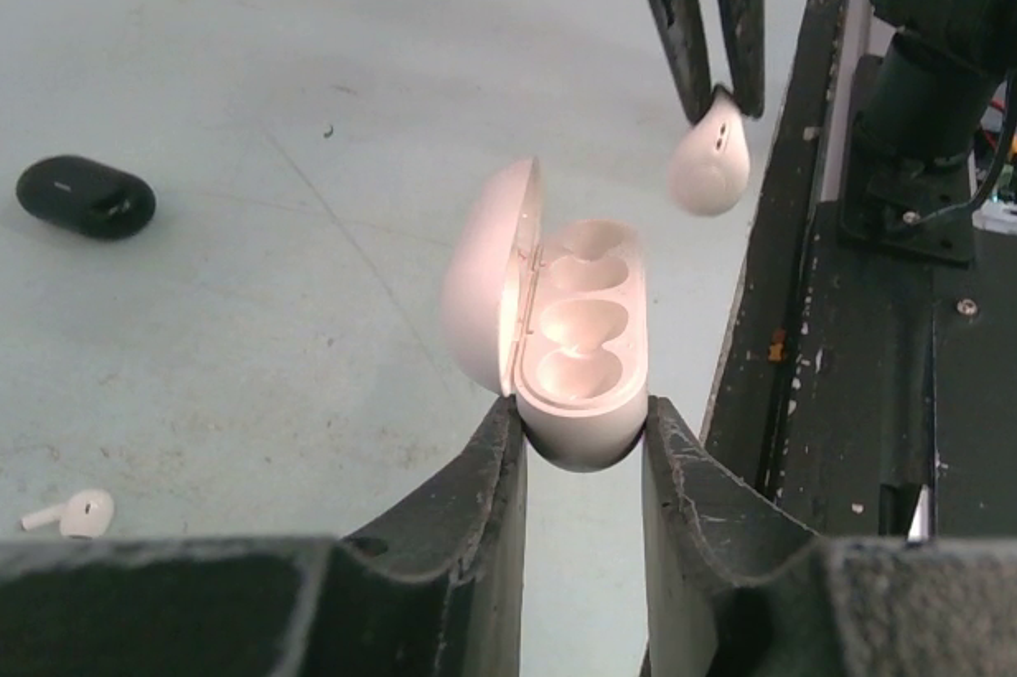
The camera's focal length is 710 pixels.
The object referred to as the black case is roughly 63 mm long.
As far as I can tell, the black case is 335 mm from the camera.
From the lens, the stray white earbud is about 244 mm away.
